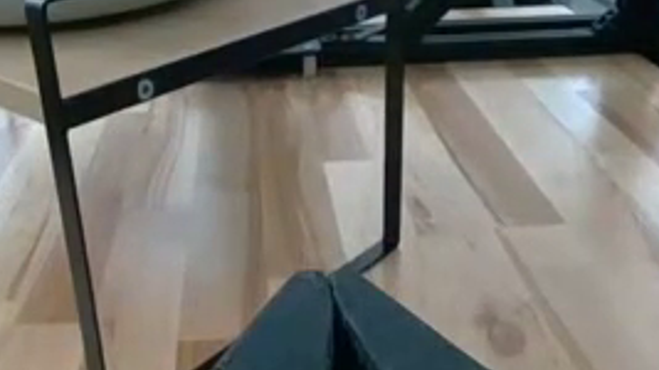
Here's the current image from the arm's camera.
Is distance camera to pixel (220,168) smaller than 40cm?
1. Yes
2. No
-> 2
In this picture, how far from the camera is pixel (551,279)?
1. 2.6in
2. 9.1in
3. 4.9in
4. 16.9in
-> 4
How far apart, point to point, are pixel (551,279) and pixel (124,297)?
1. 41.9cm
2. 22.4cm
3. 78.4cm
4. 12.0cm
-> 2
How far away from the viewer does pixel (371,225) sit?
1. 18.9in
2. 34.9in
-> 1
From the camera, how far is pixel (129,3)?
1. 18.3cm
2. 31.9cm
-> 2
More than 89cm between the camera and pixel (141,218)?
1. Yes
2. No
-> 2
